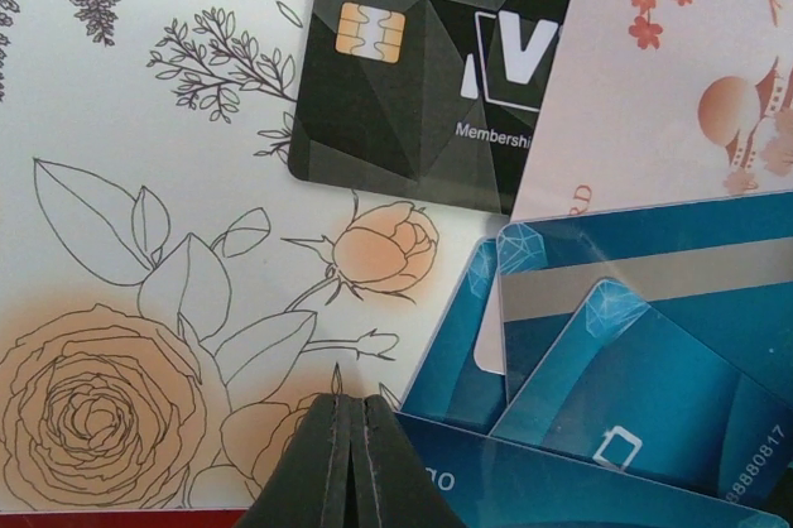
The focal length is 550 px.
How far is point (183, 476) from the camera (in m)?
0.10
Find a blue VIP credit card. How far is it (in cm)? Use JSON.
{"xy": [515, 489], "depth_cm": 10.0}
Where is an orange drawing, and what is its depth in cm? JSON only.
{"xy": [750, 115], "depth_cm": 10.2}
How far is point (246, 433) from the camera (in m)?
0.10
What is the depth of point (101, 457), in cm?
9.3
